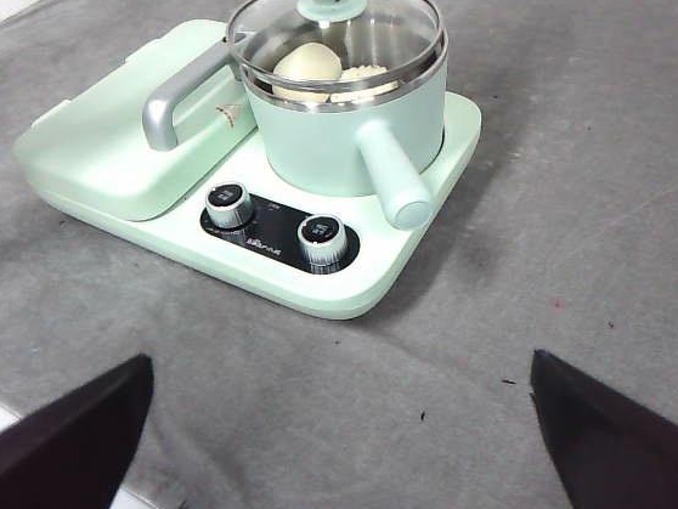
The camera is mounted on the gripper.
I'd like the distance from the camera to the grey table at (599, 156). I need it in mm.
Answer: Depth: 497 mm.
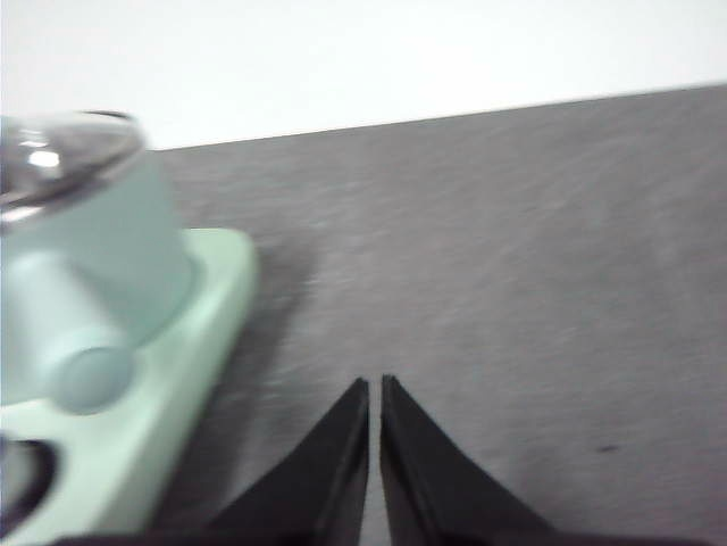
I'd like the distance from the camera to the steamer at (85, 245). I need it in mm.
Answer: Depth: 226 mm.
